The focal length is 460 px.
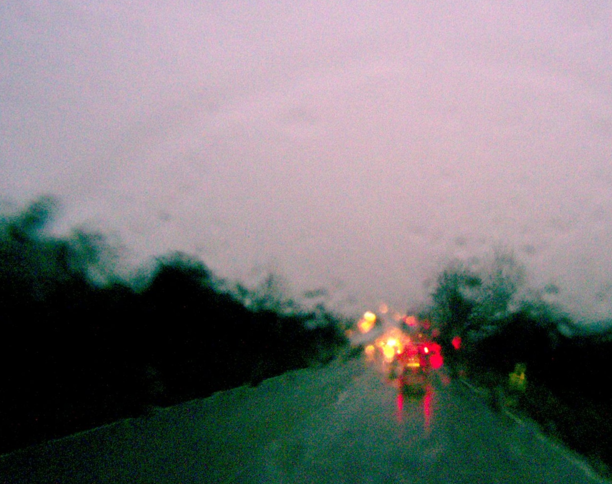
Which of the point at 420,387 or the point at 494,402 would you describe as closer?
the point at 494,402

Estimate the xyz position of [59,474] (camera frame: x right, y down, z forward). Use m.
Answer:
(-2.92, 2.77, 5.87)

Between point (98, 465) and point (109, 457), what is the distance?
43 cm

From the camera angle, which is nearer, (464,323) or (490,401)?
(490,401)

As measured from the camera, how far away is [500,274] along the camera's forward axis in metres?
32.0

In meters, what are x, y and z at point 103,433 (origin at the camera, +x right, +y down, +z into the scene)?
(-3.53, 3.36, 8.65)

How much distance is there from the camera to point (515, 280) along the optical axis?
31.0 metres

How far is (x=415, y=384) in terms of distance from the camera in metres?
17.5

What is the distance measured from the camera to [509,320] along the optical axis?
82.2 ft

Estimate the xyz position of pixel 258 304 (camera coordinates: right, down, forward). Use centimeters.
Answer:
(-336, 474, 3669)

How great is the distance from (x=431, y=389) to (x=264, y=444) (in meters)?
12.2

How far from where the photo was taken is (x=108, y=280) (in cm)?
1821

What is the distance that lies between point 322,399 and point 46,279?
460 inches

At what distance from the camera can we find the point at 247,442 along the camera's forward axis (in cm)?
704

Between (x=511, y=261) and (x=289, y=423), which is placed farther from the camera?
(x=511, y=261)

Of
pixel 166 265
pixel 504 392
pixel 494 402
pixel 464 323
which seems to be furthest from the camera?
pixel 464 323

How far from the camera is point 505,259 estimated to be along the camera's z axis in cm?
3181

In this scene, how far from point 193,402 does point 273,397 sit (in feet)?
6.65

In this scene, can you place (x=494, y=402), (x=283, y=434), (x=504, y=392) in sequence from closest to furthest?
(x=283, y=434) < (x=494, y=402) < (x=504, y=392)

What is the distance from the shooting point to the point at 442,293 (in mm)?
46870

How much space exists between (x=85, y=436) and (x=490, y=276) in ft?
96.7

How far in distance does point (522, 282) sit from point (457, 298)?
46.3 feet

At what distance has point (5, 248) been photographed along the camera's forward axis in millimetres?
16523
